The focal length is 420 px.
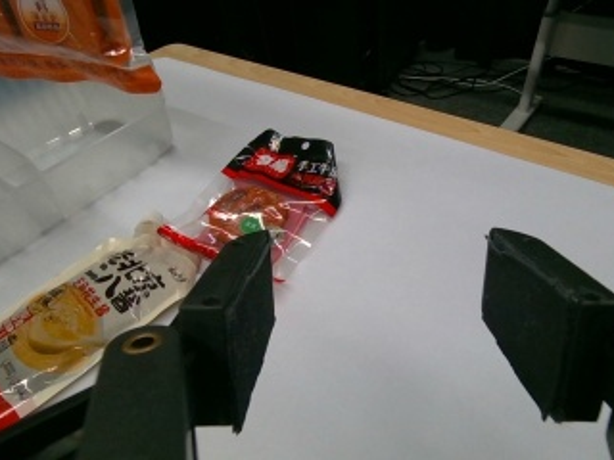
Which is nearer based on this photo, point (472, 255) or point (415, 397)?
point (415, 397)

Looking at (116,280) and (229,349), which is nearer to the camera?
(229,349)

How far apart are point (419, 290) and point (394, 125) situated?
0.219 m

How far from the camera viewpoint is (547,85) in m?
1.815

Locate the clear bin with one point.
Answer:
[23,173]

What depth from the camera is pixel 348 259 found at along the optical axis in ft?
1.035

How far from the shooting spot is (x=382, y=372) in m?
0.249

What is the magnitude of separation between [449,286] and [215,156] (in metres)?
0.269

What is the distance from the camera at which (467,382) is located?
0.237 meters

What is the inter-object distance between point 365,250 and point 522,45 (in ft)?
6.955

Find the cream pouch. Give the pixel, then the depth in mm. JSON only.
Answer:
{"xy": [81, 311], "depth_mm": 288}

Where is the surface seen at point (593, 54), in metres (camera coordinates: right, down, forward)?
(1.037, -0.636, 1.412)

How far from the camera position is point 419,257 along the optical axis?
308 mm

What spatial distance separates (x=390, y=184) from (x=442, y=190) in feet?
0.151

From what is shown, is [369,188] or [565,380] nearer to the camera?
[565,380]

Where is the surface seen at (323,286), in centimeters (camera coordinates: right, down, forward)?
(1.3, 4.1, 30.1)

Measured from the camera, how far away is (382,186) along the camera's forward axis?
37.1 cm

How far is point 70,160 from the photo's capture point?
0.360 m

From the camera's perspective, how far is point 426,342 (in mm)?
259
